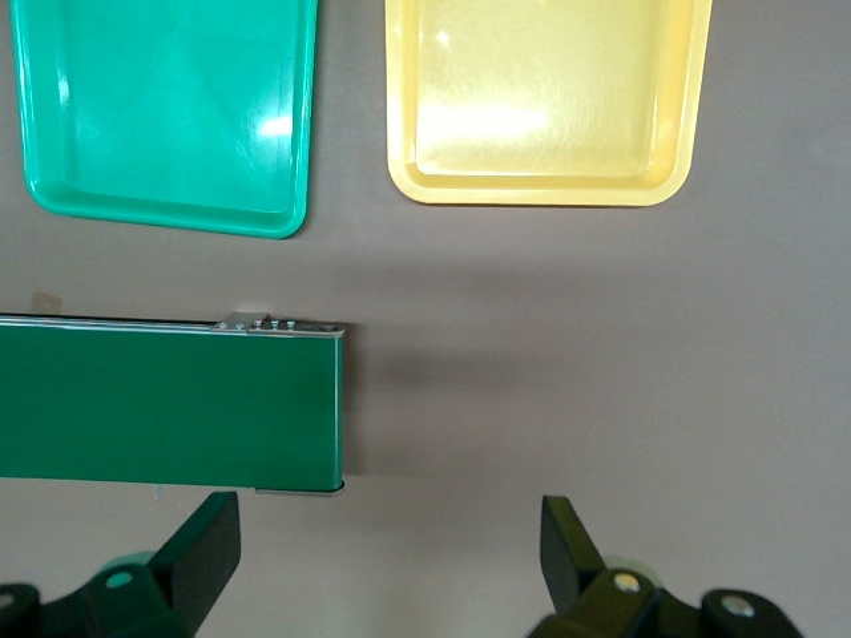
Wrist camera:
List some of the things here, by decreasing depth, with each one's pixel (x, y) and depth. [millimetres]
1. green plastic tray: [172, 113], 465 mm
2. yellow plastic tray: [595, 103], 458 mm

